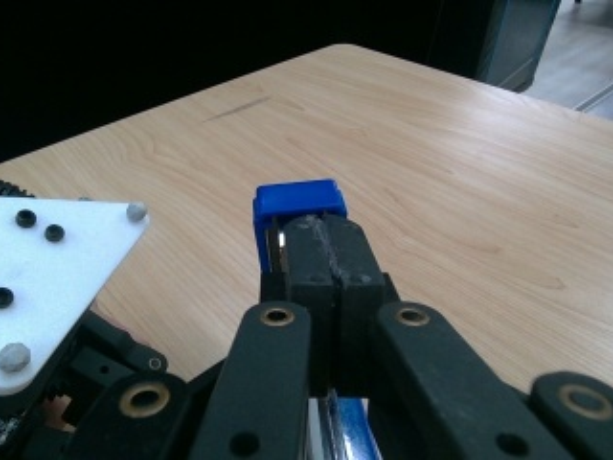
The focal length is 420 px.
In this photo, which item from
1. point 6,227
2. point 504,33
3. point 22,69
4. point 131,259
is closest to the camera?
point 6,227

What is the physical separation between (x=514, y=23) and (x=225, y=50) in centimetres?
108.0

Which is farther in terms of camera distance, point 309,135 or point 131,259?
point 309,135

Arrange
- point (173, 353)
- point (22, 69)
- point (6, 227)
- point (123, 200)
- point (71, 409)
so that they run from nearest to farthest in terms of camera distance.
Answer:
point (6, 227) < point (71, 409) < point (173, 353) < point (123, 200) < point (22, 69)

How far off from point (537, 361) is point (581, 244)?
4.31 inches

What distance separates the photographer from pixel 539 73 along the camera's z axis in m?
2.090

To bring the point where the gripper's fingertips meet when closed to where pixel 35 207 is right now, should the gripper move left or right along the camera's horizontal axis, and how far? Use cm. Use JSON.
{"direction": "left", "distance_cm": 6.9}

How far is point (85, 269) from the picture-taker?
0.095m

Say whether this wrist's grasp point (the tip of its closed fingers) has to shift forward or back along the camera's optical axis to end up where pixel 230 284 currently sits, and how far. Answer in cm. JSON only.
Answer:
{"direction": "forward", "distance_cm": 15.2}

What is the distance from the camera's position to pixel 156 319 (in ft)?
0.804

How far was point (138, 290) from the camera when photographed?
262 millimetres

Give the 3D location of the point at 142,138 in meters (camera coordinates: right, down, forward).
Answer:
(-0.164, -0.091, 0.410)

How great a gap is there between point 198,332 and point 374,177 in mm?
194

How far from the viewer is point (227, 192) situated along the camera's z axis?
0.340 meters

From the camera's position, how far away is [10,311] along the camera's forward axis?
0.078 meters

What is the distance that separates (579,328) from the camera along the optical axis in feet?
0.782

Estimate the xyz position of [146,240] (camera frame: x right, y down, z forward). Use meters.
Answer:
(-0.116, 0.008, 0.297)

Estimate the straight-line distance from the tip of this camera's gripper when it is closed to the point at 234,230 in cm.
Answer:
20.0

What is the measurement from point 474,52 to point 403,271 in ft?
4.303

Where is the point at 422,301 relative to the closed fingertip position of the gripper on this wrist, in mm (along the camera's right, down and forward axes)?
(66, 37, 141)

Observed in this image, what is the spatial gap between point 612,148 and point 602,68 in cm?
223.1

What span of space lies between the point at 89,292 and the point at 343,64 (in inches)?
20.37

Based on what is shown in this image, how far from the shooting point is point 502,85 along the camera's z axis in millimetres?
1626

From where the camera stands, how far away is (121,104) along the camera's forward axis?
2.526ft

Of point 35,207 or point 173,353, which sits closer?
point 35,207

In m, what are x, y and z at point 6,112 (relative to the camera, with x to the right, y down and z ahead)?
(-0.478, -0.188, 0.636)

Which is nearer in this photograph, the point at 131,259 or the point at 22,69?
the point at 131,259
